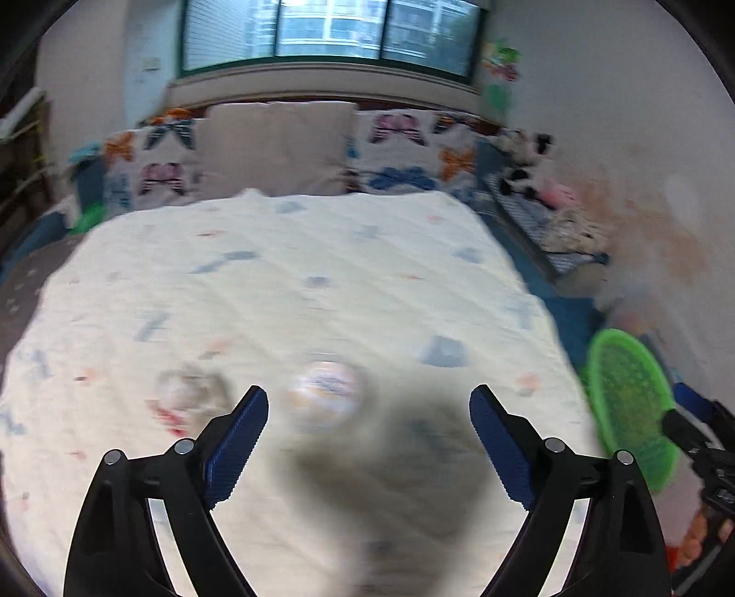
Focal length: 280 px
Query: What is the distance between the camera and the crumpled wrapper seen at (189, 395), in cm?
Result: 20.5cm
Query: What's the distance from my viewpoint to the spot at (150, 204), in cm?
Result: 80.7cm
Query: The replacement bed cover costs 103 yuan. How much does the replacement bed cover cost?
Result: 103 yuan
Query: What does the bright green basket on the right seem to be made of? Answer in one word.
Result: Plastic
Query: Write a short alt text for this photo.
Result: A gripper reaches over a pale patterned bed cover with two small blurry items on it.
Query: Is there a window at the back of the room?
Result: Yes, there is a window at the back of the room.
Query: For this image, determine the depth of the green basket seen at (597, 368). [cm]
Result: 25.8cm
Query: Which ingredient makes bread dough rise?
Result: Yeast
